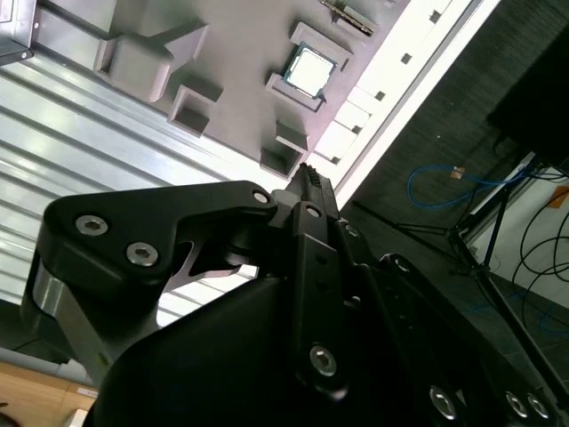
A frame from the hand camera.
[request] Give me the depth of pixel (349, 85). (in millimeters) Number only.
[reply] 335
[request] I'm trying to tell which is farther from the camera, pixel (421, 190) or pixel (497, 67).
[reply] pixel (421, 190)
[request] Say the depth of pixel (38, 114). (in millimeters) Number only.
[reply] 359
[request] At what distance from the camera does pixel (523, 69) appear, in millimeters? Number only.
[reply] 1136
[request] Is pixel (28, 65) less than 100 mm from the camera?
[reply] No
